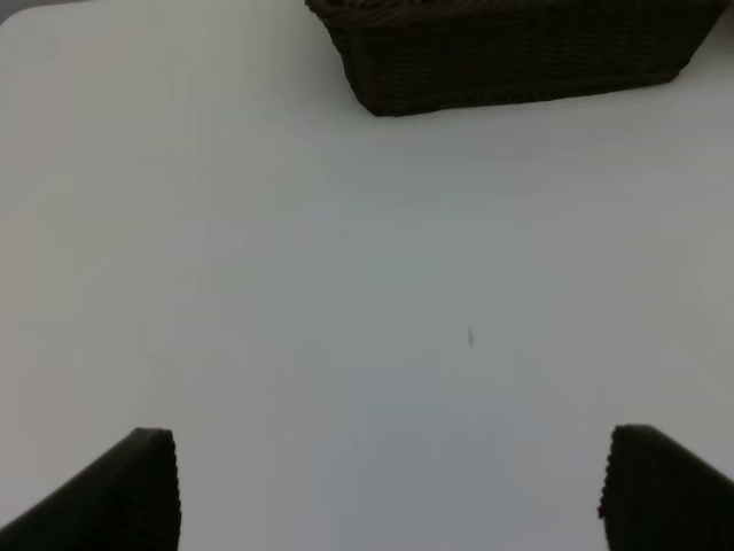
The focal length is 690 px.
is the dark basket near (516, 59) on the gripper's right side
Yes.

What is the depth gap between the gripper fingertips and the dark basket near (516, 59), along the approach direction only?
37.7 centimetres in the pointing direction.

